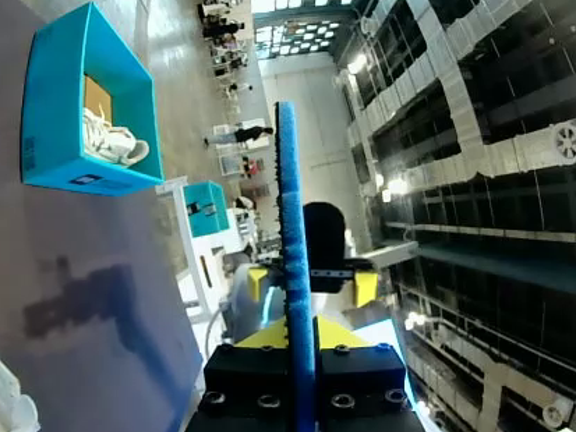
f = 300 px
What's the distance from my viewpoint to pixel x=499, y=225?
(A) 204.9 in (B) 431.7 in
(A) 204.9 in
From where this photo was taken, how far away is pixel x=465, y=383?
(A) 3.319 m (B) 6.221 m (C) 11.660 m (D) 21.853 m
(B) 6.221 m
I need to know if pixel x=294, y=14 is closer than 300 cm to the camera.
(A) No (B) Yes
(A) No
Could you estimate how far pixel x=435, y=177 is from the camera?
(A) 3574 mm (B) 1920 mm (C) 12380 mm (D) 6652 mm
(D) 6652 mm
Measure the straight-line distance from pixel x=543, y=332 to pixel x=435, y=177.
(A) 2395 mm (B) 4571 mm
(B) 4571 mm
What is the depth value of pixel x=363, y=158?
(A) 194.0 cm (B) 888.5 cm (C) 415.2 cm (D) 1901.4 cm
(B) 888.5 cm
